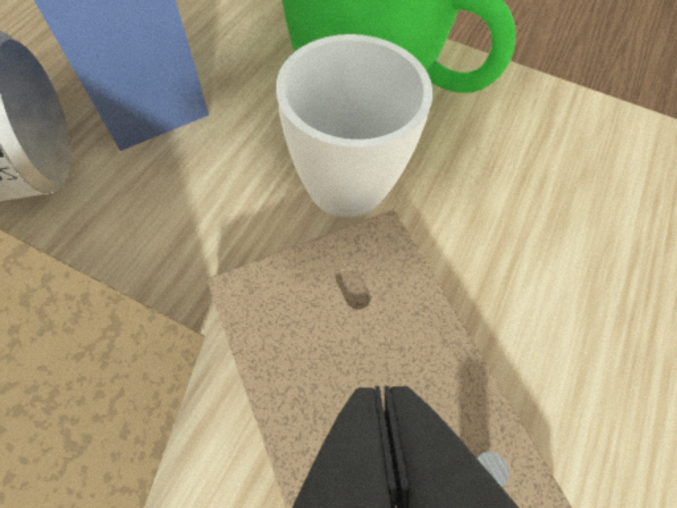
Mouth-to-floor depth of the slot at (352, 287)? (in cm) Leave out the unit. 0.4
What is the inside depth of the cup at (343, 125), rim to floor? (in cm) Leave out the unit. 5.7
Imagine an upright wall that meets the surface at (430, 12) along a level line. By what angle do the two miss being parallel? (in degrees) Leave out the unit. 2
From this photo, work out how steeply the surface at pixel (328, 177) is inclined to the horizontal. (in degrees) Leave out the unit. 83
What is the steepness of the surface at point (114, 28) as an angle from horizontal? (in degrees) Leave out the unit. 90
